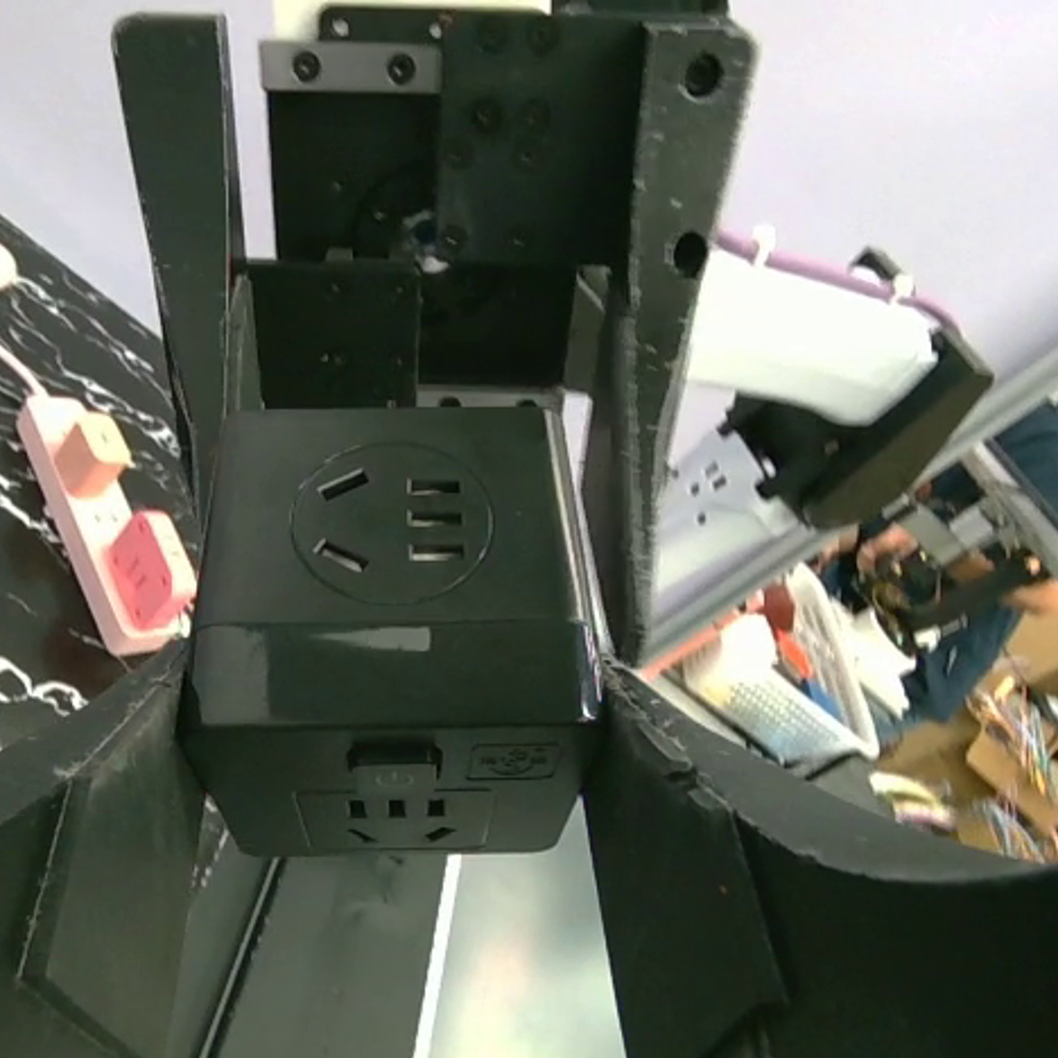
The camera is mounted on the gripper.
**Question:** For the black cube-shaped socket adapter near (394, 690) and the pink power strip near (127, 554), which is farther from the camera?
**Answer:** The pink power strip is further away.

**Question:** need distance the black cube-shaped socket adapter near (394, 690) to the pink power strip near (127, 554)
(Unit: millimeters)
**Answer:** Roughly 476mm in a straight line.

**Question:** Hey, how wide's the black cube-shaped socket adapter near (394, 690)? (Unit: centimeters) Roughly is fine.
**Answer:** 6cm or so.

